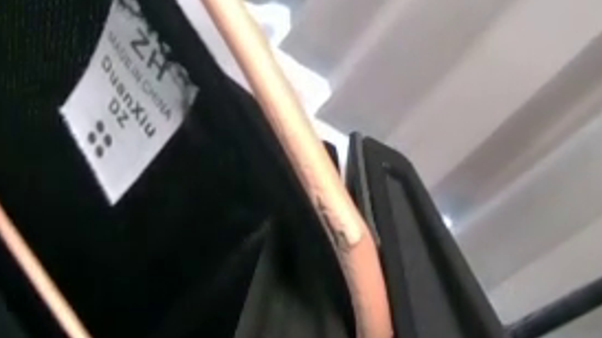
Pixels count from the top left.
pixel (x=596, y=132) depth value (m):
1.17
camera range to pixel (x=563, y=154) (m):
1.22
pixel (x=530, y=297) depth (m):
1.35
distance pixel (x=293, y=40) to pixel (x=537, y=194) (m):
0.64
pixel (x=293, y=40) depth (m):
1.60
